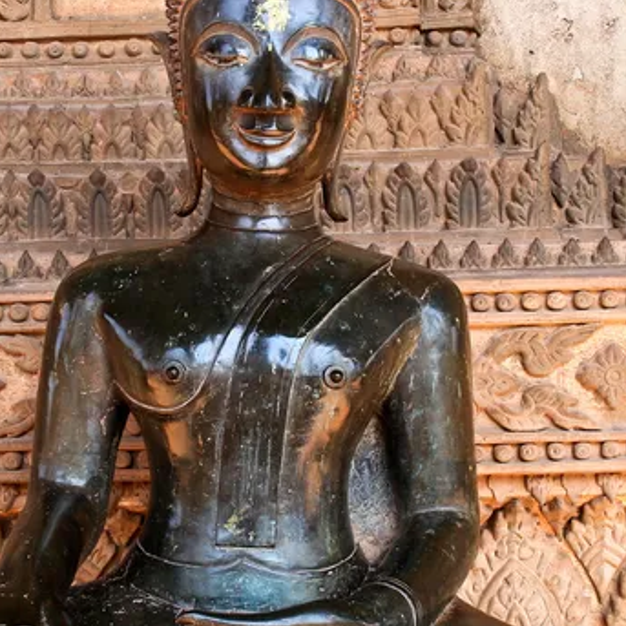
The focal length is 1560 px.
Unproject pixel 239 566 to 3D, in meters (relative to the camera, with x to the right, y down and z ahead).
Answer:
(-0.13, 0.46, 2.83)

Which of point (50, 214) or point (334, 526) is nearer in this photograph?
point (334, 526)

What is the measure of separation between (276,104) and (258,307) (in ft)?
1.23

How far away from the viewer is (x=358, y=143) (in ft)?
13.3

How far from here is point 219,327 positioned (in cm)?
290

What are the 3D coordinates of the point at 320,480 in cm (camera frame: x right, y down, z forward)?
(1, 31, 291)

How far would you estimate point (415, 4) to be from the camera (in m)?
4.28

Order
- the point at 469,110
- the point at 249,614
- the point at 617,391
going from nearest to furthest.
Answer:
the point at 249,614, the point at 617,391, the point at 469,110

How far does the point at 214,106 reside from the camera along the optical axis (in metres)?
2.93

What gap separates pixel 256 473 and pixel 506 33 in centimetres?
230

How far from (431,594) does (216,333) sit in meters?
0.61

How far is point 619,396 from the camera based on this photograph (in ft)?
11.3

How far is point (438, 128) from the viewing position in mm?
4059

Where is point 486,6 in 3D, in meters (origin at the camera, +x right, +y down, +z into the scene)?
(0.52, -0.93, 4.76)

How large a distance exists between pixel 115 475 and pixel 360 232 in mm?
911

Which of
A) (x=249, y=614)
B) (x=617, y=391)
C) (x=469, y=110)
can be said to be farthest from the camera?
(x=469, y=110)

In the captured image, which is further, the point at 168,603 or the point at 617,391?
the point at 617,391

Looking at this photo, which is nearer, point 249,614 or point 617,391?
point 249,614

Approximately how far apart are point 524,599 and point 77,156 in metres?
1.57

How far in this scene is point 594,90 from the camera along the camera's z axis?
471cm

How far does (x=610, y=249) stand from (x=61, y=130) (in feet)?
4.74

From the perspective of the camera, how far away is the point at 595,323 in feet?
11.3

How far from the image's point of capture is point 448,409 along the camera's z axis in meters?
3.00
